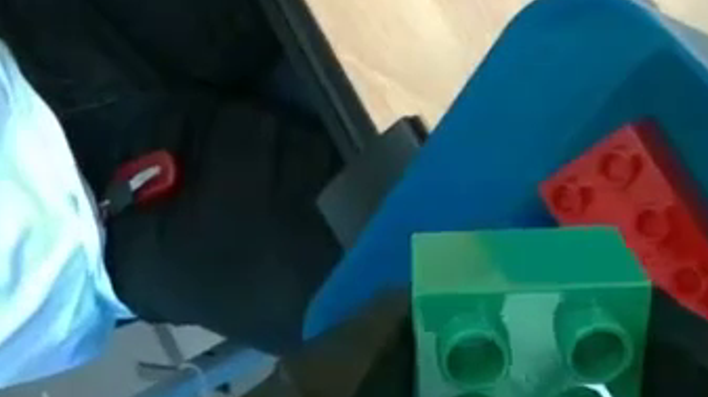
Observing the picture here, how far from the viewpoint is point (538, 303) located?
87 mm

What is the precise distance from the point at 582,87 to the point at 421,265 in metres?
0.09

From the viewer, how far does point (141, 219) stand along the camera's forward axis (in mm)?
617

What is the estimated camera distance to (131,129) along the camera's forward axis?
1.979 ft

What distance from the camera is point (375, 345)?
0.08m

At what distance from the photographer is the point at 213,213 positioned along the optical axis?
0.58 metres

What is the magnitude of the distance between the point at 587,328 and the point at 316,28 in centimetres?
18.6

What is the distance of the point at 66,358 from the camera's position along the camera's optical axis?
653 mm

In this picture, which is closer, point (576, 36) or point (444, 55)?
point (576, 36)

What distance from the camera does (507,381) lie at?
0.09 m

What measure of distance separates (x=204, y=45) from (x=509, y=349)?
52.4 cm

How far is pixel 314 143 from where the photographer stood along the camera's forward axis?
549 millimetres

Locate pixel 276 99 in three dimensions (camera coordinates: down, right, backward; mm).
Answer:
(-83, -63, -588)

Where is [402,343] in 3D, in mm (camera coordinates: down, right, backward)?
(18, 6, -87)

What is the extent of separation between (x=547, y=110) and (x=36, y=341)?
570mm

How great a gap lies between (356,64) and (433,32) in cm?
3.5

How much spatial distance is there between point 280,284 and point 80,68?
0.821 feet

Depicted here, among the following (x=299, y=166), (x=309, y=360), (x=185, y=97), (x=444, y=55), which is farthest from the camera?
(x=185, y=97)

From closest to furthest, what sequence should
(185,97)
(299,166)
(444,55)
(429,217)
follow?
(429,217) < (444,55) < (299,166) < (185,97)

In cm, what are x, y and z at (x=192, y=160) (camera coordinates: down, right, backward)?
(-3.1, -13.1, -58.9)

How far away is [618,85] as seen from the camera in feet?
0.56

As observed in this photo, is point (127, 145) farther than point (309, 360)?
Yes

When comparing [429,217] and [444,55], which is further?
[444,55]
